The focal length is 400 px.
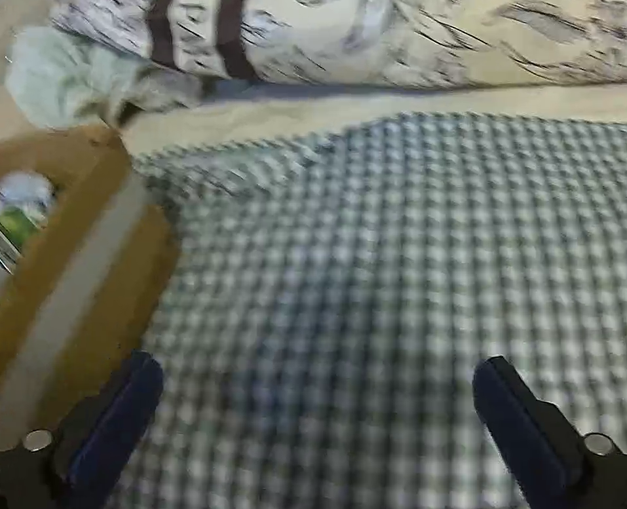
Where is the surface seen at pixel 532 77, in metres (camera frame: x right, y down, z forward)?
(0.252, -0.202, 0.384)

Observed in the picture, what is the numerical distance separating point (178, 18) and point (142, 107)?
0.748 ft

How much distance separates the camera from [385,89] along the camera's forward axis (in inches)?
18.18

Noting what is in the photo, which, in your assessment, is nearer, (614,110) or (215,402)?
(215,402)

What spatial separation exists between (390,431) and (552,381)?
0.351 feet

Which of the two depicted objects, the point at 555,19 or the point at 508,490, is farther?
the point at 555,19

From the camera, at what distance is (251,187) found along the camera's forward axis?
38.9 centimetres

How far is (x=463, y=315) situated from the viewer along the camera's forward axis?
0.259m

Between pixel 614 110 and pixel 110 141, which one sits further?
pixel 614 110

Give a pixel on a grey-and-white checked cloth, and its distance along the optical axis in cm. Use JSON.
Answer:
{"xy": [451, 263], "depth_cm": 28.9}

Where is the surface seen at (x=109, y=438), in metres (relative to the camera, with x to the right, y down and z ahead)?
(-0.045, 0.041, 0.075)

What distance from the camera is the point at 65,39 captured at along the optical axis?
49.4 cm

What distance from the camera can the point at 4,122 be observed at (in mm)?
469

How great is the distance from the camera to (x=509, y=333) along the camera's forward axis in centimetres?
24.2

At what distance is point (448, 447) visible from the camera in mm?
206

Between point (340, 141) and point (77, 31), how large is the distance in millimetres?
451

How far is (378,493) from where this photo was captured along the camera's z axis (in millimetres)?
200

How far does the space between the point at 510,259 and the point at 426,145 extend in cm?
14.9
